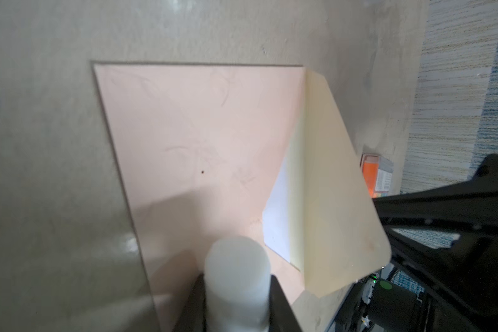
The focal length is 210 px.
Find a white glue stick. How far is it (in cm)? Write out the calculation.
Position in the image: (236, 264)
Opposite edges: (206, 298), (268, 298)
Apparent span = 268 - 206 = 62 px
Actual span ≈ 2.0 cm
Depth = focal length × actual span / apparent span = 210 × 2.0 / 62 = 6.8 cm
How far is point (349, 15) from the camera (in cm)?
16.2
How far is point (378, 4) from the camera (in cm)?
20.1
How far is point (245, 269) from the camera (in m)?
0.068
